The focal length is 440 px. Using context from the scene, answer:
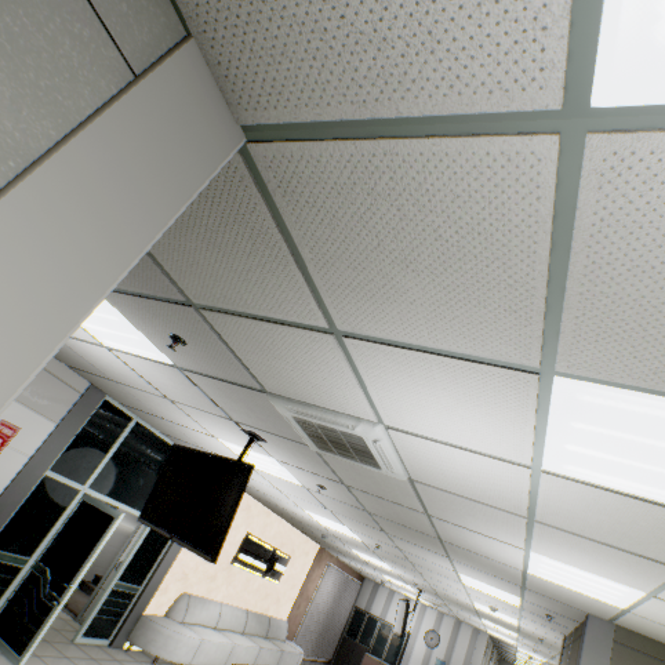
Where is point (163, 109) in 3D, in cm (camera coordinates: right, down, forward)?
(-43, -57, 126)

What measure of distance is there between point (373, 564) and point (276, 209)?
1163 cm

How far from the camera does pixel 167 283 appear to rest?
265 cm

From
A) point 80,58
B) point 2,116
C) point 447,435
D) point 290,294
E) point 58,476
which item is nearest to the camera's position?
point 2,116

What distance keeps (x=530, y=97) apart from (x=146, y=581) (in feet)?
30.6

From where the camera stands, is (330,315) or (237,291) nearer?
(330,315)

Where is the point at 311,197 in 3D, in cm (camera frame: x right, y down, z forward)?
(-6, -45, 156)

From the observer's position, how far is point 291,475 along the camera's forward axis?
5.81 m

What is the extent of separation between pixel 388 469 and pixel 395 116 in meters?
2.86

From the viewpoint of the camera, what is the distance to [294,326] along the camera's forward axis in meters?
2.38

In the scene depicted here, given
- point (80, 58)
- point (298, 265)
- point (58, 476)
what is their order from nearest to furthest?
point (80, 58) < point (298, 265) < point (58, 476)

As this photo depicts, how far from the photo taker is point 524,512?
3050 mm

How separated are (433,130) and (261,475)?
6521 mm

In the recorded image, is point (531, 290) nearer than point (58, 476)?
Yes

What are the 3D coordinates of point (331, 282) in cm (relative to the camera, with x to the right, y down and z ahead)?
(1, -20, 189)

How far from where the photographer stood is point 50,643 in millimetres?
6400

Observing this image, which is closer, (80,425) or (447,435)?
(447,435)

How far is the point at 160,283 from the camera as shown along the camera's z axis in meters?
2.69

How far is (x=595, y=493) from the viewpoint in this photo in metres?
2.31

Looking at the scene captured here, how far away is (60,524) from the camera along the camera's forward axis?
21.2 feet

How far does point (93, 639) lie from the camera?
7.11 m

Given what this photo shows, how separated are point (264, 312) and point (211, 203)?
686 mm

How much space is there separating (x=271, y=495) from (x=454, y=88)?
331 inches
